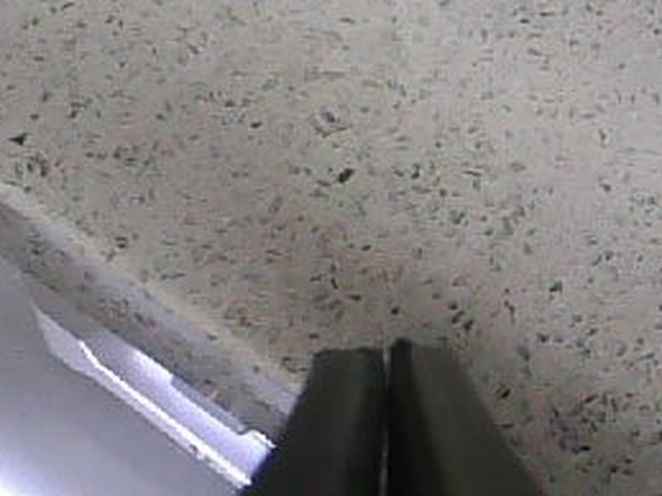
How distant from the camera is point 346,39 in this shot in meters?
0.270

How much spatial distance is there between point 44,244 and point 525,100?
103mm

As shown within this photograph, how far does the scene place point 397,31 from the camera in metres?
0.272

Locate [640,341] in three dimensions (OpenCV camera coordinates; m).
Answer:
(0.059, 0.018, 0.241)

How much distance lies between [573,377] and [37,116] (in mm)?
119

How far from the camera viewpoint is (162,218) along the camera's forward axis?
249 mm

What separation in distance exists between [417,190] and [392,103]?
0.022 meters

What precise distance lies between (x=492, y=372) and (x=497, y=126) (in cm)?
5.4

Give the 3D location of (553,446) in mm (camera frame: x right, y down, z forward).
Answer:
(41, 36, 232)

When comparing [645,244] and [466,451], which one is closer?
[466,451]

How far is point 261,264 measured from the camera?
0.245 metres

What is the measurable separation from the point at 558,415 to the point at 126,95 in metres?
0.108

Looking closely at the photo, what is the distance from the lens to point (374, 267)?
0.806 ft

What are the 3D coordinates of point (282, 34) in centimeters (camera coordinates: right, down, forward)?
(-1.1, -4.6, 27.0)

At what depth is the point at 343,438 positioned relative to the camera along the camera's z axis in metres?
0.095

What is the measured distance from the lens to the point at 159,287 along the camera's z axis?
9.57 inches

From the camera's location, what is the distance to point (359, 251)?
0.810 feet

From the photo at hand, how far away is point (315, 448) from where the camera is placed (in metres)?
0.094

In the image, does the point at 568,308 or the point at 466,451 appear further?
the point at 568,308

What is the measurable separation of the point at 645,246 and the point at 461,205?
0.038m
